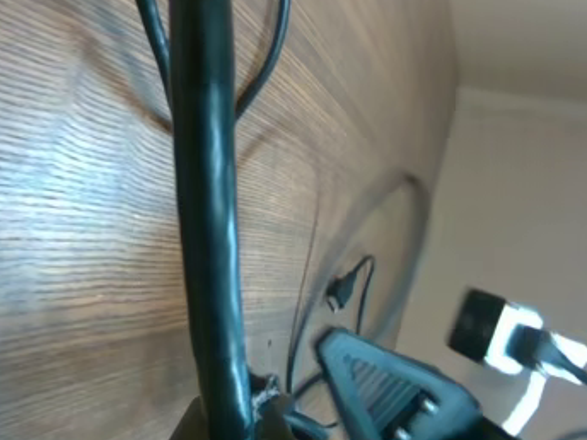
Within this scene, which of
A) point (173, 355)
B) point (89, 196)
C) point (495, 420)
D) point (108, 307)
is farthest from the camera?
point (495, 420)

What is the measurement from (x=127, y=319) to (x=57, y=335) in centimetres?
3.9

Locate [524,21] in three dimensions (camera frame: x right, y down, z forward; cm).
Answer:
(30.3, -26.3, 76.6)

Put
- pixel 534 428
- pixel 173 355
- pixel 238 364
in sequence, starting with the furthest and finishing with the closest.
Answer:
pixel 534 428
pixel 173 355
pixel 238 364

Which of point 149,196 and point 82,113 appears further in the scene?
point 149,196

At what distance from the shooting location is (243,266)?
1.026 feet

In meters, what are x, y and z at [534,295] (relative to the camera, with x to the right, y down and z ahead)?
(0.407, 0.130, 0.981)

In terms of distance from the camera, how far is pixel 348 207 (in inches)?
19.64

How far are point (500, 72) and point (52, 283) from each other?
0.916 m

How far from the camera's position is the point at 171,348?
0.256 m

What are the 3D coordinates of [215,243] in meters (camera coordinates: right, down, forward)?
(-0.008, 0.002, 0.054)

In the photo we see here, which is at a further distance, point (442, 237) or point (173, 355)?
point (442, 237)

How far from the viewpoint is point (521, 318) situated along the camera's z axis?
0.321 m

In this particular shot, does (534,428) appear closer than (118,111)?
No

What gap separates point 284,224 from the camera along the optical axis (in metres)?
0.360

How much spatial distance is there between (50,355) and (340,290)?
38.2 centimetres

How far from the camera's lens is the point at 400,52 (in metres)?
0.551

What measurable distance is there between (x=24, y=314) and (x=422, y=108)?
0.641 meters

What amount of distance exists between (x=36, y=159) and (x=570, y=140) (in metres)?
1.012

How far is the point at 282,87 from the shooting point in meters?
0.309

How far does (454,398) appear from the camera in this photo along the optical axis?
0.293 m

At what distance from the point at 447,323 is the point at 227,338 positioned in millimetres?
1015

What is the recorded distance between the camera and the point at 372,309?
0.730 metres
